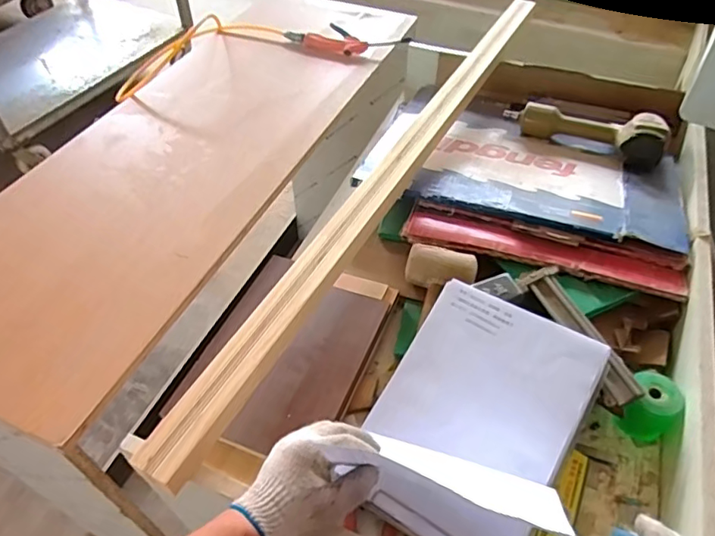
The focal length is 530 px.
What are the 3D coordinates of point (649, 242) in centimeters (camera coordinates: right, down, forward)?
(42.2, -3.7, 76.5)

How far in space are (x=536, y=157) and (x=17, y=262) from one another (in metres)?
0.842

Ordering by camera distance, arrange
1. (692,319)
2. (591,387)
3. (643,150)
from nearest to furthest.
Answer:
(591,387) → (692,319) → (643,150)

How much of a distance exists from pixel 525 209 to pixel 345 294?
1.008 ft

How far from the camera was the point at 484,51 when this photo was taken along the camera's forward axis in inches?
40.88

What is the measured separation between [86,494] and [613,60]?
5.488 feet

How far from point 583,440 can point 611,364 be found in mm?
106

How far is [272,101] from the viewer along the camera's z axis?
1.011 m

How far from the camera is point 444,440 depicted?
0.613m

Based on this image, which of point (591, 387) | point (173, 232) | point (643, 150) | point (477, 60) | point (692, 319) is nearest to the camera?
point (591, 387)

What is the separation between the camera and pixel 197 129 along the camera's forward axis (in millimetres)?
964

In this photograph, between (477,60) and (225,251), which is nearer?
(225,251)

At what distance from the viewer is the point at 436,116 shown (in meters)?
0.898

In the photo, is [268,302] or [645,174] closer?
[268,302]

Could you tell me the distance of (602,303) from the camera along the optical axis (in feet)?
2.391

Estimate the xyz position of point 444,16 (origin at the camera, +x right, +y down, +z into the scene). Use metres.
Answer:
(0.216, -0.626, 1.315)

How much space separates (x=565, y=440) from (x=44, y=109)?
7.242 ft

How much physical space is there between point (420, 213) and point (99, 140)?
586 mm

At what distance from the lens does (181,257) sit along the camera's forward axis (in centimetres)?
75.0

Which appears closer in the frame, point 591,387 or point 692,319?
point 591,387

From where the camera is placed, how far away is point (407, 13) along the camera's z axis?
1.319m

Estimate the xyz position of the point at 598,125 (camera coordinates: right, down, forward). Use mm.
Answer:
(432, -256, 947)

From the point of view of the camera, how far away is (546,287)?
28.32 inches
